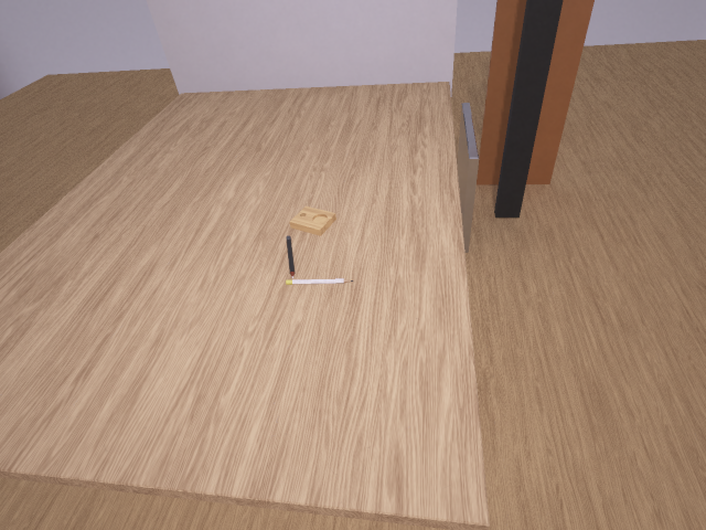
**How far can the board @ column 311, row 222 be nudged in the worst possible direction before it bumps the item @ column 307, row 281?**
142 millimeters

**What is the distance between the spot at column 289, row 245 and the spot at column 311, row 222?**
80 millimeters

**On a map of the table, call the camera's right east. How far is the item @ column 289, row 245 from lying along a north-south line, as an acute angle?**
6°

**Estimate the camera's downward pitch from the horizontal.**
41°

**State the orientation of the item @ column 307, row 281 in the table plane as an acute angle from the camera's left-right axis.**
3°

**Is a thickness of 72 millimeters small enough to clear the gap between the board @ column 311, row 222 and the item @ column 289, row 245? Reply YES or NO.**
NO

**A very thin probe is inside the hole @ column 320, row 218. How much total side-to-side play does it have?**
33 millimeters

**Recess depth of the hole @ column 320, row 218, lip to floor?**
6 millimeters

